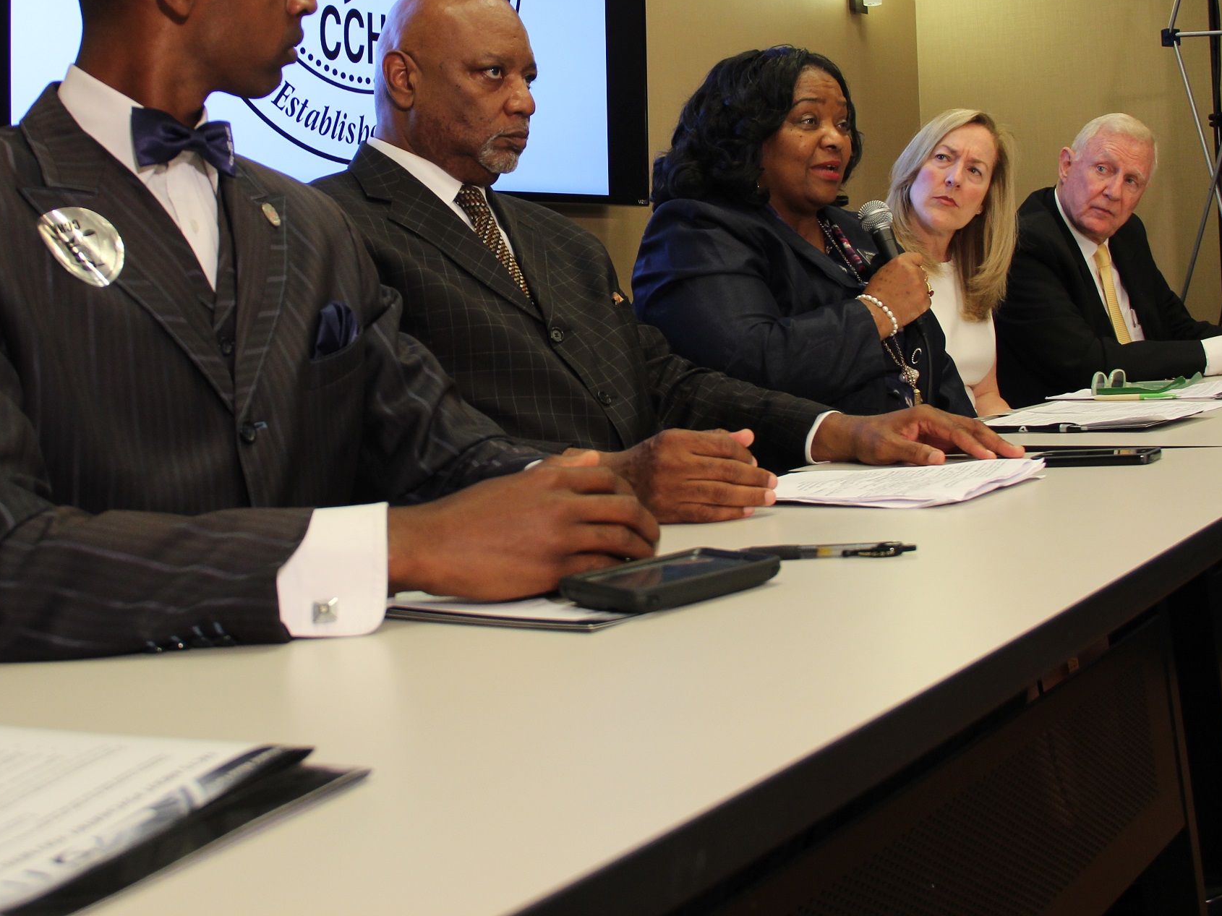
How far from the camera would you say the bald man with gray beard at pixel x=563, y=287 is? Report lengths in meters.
2.317 m
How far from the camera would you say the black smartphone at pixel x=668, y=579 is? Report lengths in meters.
1.291 m
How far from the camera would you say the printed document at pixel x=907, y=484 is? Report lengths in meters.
1.746 m
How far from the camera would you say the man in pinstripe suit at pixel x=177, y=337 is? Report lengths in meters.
1.486 m
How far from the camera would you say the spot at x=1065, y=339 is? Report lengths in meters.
3.334 m
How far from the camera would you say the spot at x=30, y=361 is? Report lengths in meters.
1.436 m
